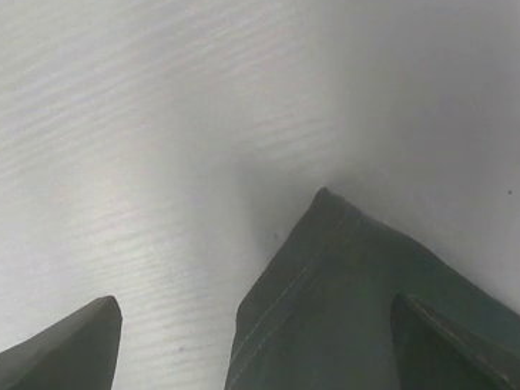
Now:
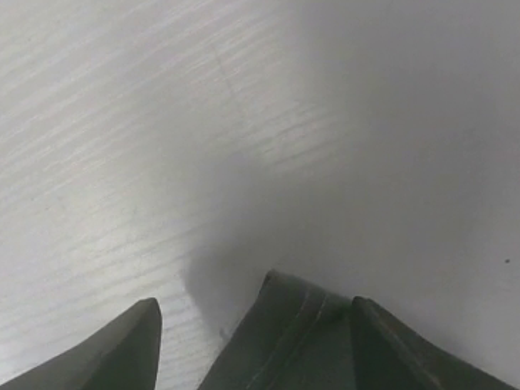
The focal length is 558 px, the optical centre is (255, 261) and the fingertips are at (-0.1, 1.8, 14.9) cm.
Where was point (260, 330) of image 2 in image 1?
[307, 237]
